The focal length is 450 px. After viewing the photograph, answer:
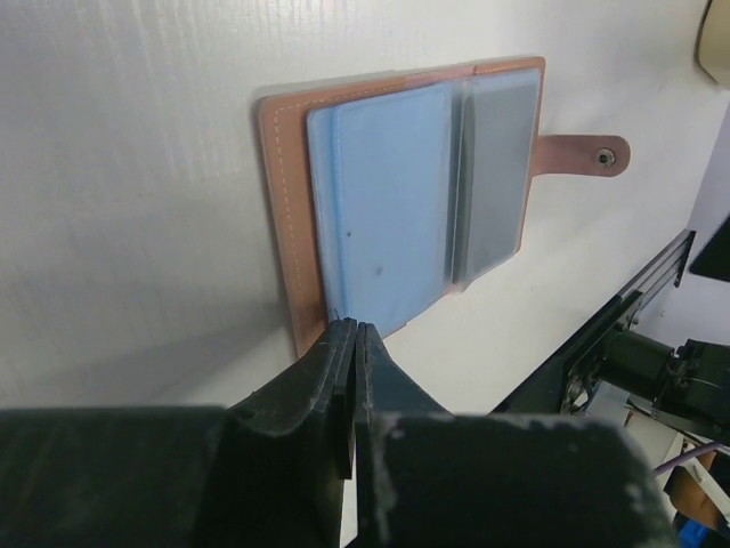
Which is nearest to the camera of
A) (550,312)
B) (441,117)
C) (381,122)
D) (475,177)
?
(381,122)

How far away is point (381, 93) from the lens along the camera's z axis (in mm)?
150

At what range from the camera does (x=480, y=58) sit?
7.23 inches

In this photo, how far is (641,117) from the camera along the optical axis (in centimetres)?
34.1

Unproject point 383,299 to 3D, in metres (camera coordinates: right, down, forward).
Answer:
(0.006, 0.009, 0.181)

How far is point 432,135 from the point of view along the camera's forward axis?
17.0 centimetres

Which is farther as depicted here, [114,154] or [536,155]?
[536,155]

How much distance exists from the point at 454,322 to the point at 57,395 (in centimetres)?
18.3

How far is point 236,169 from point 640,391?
47.5cm

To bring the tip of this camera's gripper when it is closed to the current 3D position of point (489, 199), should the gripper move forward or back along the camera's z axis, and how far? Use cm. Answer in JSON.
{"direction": "forward", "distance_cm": 6.2}

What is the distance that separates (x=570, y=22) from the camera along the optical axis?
0.732ft

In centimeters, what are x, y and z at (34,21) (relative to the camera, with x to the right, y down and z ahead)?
(-6.5, -5.0, 8.6)

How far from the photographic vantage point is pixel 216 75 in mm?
113

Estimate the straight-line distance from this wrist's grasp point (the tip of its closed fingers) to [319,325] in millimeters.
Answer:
21

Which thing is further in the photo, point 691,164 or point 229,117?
point 691,164

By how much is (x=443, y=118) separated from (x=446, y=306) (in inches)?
3.89

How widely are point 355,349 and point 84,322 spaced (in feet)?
0.22

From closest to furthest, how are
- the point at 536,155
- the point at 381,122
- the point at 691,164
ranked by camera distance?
the point at 381,122, the point at 536,155, the point at 691,164

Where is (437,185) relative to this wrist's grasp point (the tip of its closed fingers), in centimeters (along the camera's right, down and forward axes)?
(3.2, -5.4, 3.3)

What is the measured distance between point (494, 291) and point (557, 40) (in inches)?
5.35

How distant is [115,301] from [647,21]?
13.74 inches

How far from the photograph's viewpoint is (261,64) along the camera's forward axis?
120mm

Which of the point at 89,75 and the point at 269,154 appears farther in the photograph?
the point at 269,154

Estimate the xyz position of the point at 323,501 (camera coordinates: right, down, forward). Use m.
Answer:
(-0.007, 0.036, 0.071)

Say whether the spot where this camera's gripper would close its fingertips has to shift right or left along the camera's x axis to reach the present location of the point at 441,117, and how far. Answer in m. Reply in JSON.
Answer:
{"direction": "right", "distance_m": 0.032}

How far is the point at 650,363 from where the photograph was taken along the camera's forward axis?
44.3cm

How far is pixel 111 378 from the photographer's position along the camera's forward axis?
0.12 metres
